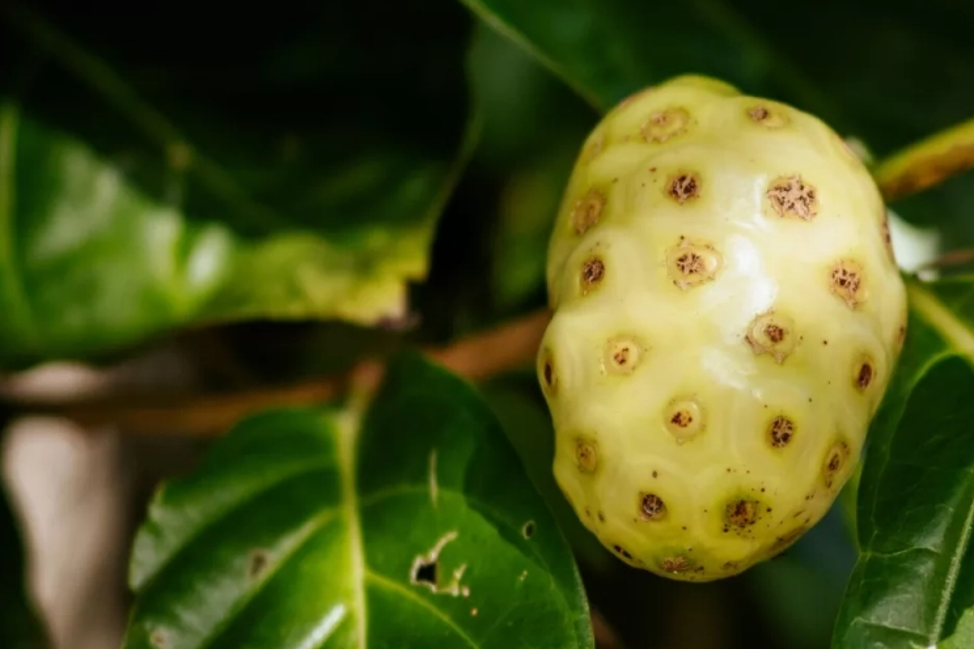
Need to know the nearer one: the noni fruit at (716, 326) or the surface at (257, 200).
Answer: the noni fruit at (716, 326)
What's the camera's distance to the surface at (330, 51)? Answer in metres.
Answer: 0.323 metres
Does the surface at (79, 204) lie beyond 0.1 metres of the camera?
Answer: yes
